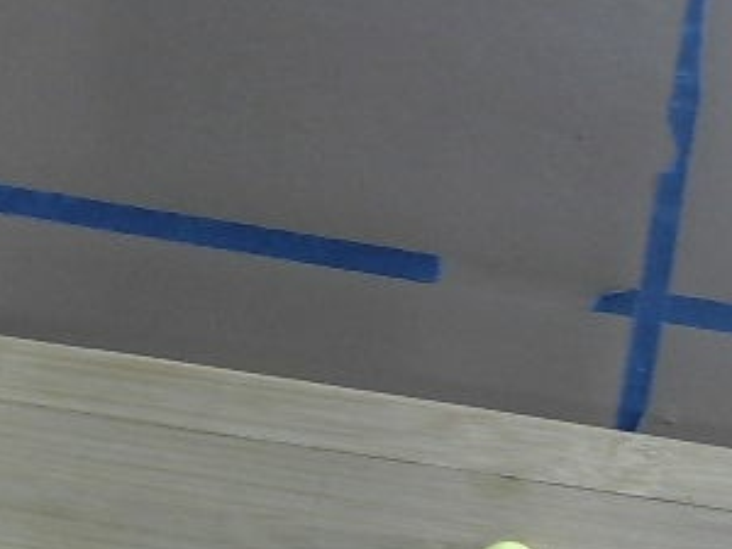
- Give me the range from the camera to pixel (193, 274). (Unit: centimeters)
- around 39.2 cm
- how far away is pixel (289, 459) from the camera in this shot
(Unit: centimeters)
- around 36.5 cm
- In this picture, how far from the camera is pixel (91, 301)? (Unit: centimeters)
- around 39.4 cm
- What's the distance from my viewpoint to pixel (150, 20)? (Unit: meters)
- around 0.397 m
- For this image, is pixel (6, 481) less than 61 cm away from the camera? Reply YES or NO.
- YES
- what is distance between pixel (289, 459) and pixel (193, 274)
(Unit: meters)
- around 0.074 m
